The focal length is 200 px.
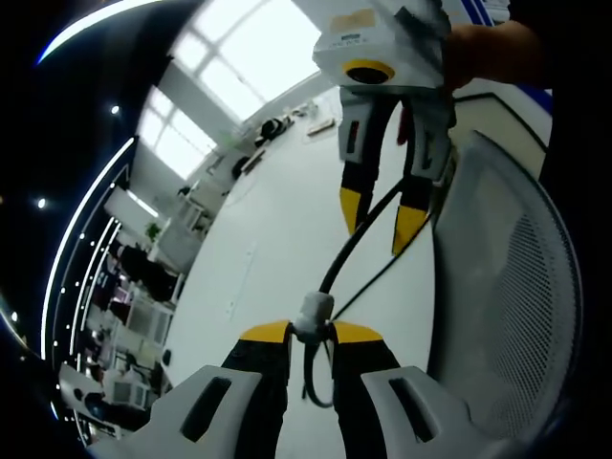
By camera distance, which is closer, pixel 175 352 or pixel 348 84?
pixel 348 84

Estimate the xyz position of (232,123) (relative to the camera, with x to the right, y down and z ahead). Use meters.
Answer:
(-1.044, -1.457, 2.341)

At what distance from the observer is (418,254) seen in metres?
0.35

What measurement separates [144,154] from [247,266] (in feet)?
14.06

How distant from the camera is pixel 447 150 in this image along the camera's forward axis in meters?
0.10

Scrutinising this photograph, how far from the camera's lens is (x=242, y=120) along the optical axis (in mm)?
2320

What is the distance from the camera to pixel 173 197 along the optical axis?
12.979ft

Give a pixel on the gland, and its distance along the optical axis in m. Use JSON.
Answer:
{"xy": [313, 310], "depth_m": 0.116}

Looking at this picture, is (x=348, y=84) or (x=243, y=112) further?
(x=243, y=112)

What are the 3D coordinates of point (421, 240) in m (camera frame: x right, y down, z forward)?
(0.227, 0.020, 0.367)

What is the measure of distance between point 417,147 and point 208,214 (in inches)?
136.58

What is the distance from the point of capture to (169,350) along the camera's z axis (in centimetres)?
71.4

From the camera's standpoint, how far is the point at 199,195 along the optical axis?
2886 mm

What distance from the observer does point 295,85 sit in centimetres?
185.2

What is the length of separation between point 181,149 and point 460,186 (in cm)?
385.7

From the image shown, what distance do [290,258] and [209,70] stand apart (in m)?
2.60

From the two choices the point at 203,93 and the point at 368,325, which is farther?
the point at 203,93

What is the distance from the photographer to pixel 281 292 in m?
0.52
